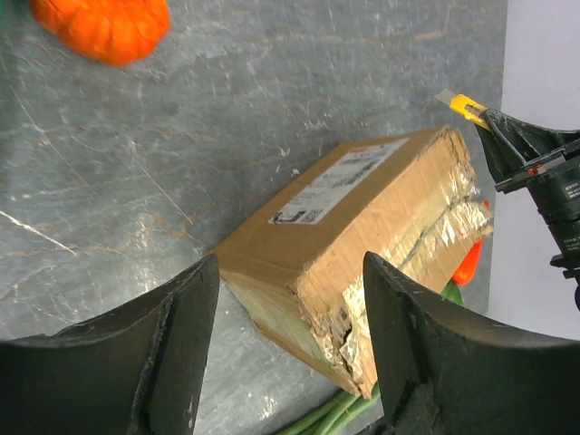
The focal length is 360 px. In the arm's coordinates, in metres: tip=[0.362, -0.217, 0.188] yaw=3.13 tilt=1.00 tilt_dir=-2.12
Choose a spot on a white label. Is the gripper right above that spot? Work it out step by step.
White label: at (306, 208)
Going straight down, the gripper lands at: (156, 233)
Error right in the picture ≈ 0.098 m
Error up in the picture ≈ 0.019 m
Picture right, in the arm's axes = (cos(yaw), sin(yaw)) = (cos(3.13), sin(3.13)) = (-1.000, 0.012)
Picture up, in the arm's axes = (-sin(yaw), cos(yaw)) = (-0.012, -1.000)
Move = error right * picture right + error up * picture up = 0.098 * (-1.000, 0.012) + 0.019 * (-0.012, -1.000) = (-0.098, -0.018) m
New position = tip + move = (0.362, -0.217) + (-0.098, -0.018) = (0.264, -0.235) m
Length of the move = sqrt((-0.098)^2 + (-0.018)^2) = 0.100 m
Lined up (within 0.02 m)? 0.100 >= 0.02, so no
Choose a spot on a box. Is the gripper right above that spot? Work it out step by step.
Box: at (391, 197)
Going straight down, the gripper lands at: (156, 233)
Error right in the picture ≈ 0.126 m
Error up in the picture ≈ 0.028 m
Picture right, in the arm's axes = (cos(yaw), sin(yaw)) = (cos(3.13), sin(3.13)) = (-1.000, 0.012)
Picture up, in the arm's axes = (-sin(yaw), cos(yaw)) = (-0.012, -1.000)
Move = error right * picture right + error up * picture up = 0.126 * (-1.000, 0.012) + 0.028 * (-0.012, -1.000) = (-0.126, -0.026) m
New position = tip + move = (0.362, -0.217) + (-0.126, -0.026) = (0.236, -0.243) m
Length of the move = sqrt((-0.126)^2 + (-0.026)^2) = 0.129 m
Lined up (within 0.02 m)? 0.129 >= 0.02, so no
